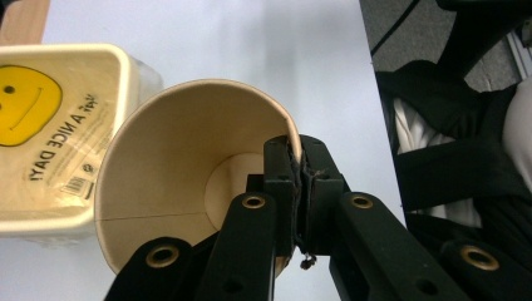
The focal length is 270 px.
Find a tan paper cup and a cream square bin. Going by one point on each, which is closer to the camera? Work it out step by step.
Tan paper cup: pixel (183, 156), depth: about 17.2 cm
Cream square bin: pixel (54, 141), depth: about 31.5 cm
Compare the depths: 17.2 < 31.5
Answer: tan paper cup
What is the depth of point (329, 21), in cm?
41.0
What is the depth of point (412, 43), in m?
1.11
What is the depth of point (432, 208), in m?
0.33
